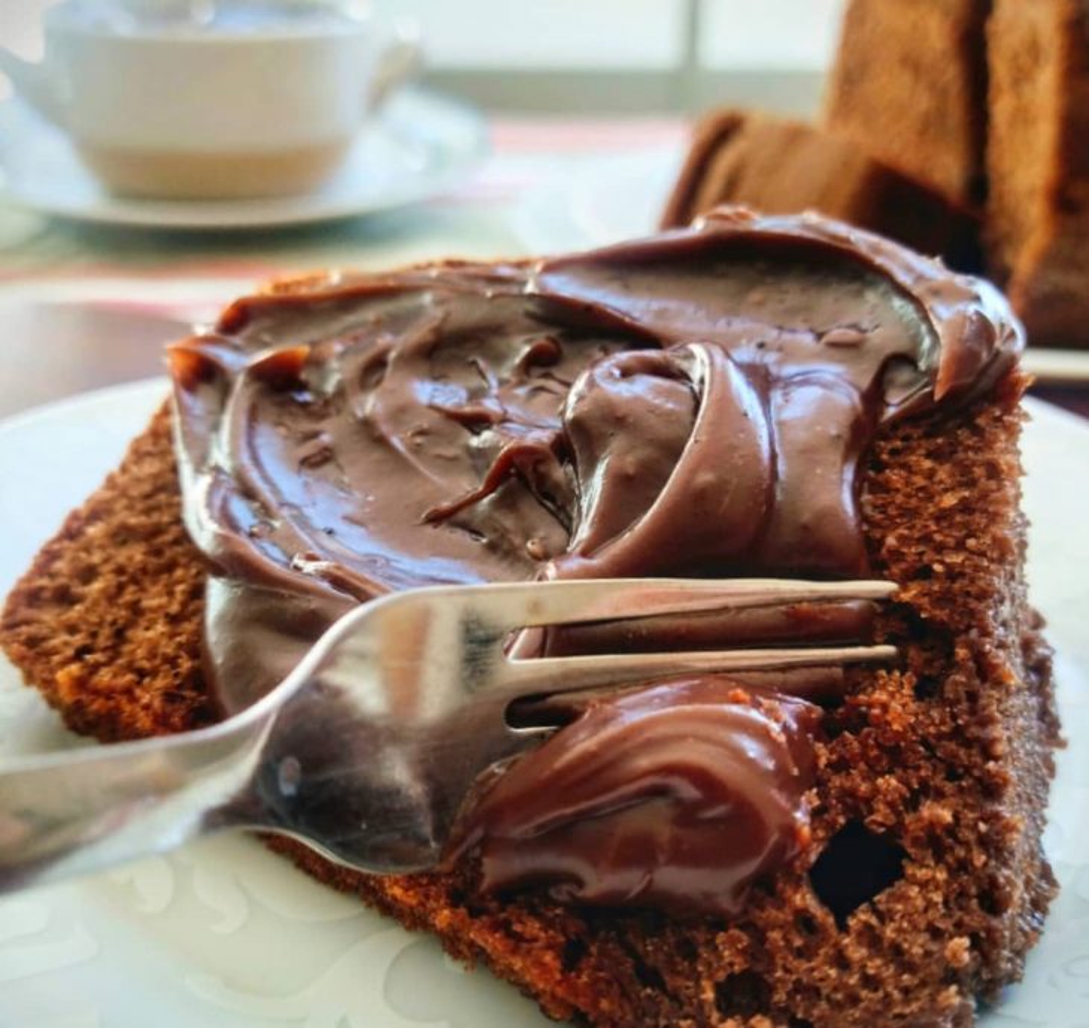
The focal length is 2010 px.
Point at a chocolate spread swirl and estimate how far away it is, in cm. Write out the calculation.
Pixel: (578, 484)
Edges: (190, 531), (1013, 358)
Size in pixels = √((1013 − 190)² + (531 − 358)²) = 841 px
Real size ≈ 8.8 cm
Depth = focal length × real size / size in pixels = 2010 × 8.8 / 841 = 21.0 cm
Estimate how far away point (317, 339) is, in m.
0.241
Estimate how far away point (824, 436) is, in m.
0.206
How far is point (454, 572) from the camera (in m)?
0.203
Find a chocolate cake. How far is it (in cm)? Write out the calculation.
Pixel: (816, 184)
Edges: (691, 151), (977, 229)
Size in pixels = √((977 − 691)² + (229 − 151)²) = 296 px
Real size ≈ 5.2 cm
Depth = focal length × real size / size in pixels = 2010 × 5.2 / 296 = 35.3 cm
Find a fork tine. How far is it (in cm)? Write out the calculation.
Pixel: (648, 597)
Edges: (451, 593), (894, 588)
Size in pixels = √((894 − 451)² + (593 − 588)²) = 443 px
Real size ≈ 4.1 cm
Depth = focal length × real size / size in pixels = 2010 × 4.1 / 443 = 18.6 cm
